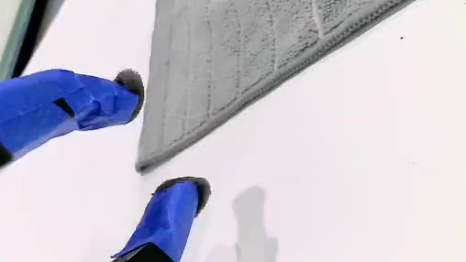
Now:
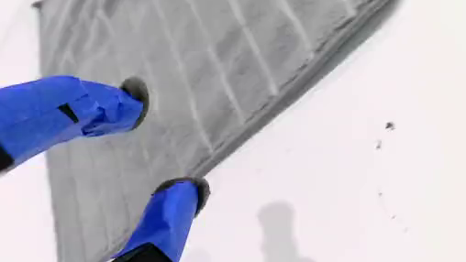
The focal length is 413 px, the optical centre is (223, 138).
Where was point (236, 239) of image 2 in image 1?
[349, 175]
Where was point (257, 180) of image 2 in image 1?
[407, 94]
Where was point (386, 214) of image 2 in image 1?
out of view
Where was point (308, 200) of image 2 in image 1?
out of view
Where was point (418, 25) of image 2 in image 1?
out of view
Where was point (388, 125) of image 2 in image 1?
out of view
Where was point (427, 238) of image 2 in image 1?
out of view
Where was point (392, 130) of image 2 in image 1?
out of view
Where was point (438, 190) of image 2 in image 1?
out of view
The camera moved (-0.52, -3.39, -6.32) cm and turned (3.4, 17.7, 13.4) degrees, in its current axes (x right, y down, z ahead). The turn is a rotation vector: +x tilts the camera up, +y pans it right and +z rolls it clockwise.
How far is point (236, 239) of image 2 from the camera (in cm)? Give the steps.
In image 1: (349, 175)
Lens distortion: small
Without the rotation = (349, 175) rotated by (-3.4, -17.7, -13.4) degrees = (227, 183)
Disparity in y = 183 − 239 = -56 px
Pixels from centre = 183 − 138 = 45 px
Depth = (focal length × move down − pixels from centre × move ahead) ÷ disparity = (413 × (-3.39) − 45 × (-6.32)) ÷ (-56) = (-1400.07 − (-284.4)) ÷ (-56) = -1115.67 ÷ (-56) = 19.9 cm
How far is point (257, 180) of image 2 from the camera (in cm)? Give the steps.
In image 1: (407, 94)
Lens distortion: small
Without the rotation = (407, 94) rotated by (-3.4, -17.7, -13.4) degrees = (258, 97)
Disparity in y = 97 − 180 = -83 px
Pixels from centre = 97 − 138 = -41 px
Depth = (focal length × move down − pixels from centre × move ahead) ÷ disparity = (413 × (-3.39) − (-41) × (-6.32)) ÷ (-83) = (-1400.07 − 259.12) ÷ (-83) = -1659.19 ÷ (-83) = 20.0 cm
